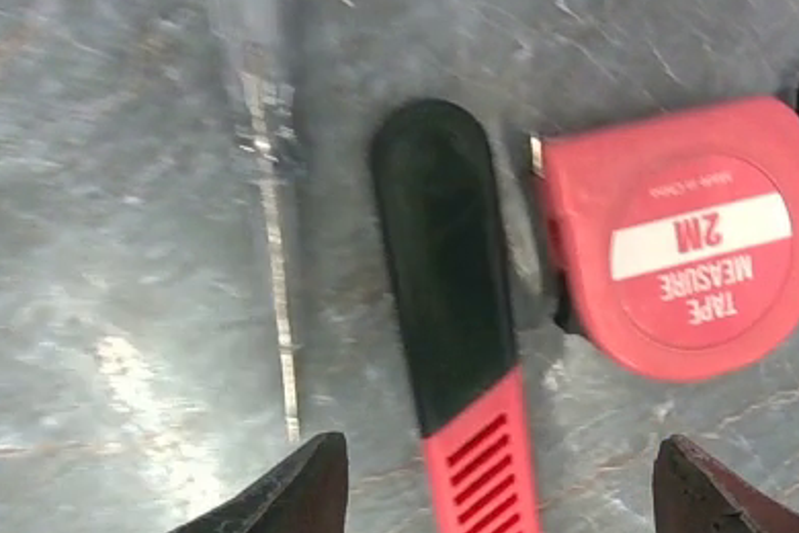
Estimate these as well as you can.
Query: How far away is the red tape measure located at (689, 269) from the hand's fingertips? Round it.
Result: ~2 inches
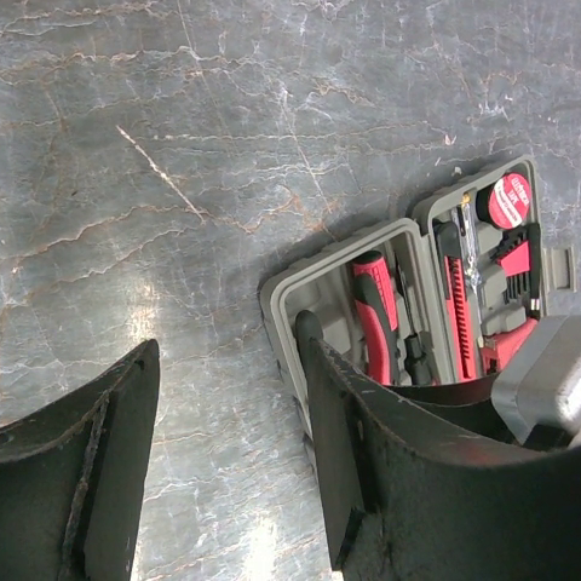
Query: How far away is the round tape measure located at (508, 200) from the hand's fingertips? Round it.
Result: ~12 inches
